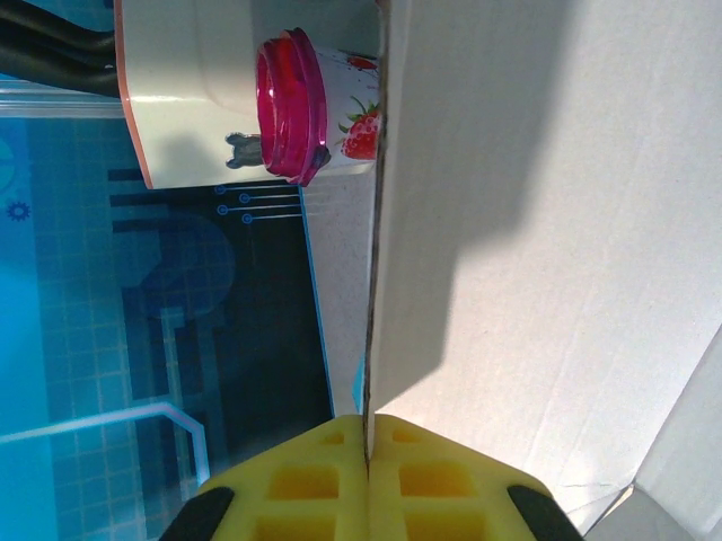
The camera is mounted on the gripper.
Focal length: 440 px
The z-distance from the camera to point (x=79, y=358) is 65.0 cm.
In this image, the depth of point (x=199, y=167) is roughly 36.1 cm.
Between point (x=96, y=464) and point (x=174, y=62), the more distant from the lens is point (x=96, y=464).
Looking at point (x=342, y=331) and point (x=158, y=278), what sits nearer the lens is point (x=342, y=331).
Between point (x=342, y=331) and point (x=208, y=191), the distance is 35.5 cm.
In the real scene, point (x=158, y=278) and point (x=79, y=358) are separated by 16.1 cm, point to point.
